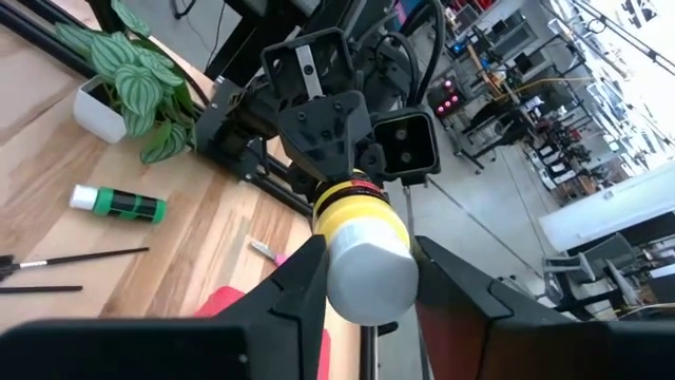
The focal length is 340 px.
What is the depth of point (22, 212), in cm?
36.8
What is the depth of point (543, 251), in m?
5.037
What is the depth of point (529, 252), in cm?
466.5
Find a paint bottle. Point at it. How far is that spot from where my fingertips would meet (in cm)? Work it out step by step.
Where the fingertips would meet: at (371, 249), depth ~ 10.9 cm
Paint bottle: at (111, 202), depth ~ 40.9 cm
Forward = object depth - fingertip depth = 40.9 - 10.9 = 30.0 cm
Right of the fingertips ~ -28.4 cm
Down from the fingertips ~ -0.6 cm
Total distance = sqrt(forward**2 + right**2 + down**2) = sqrt(30.0**2 + (-28.4)**2 + (-0.6)**2) = 41.3 cm
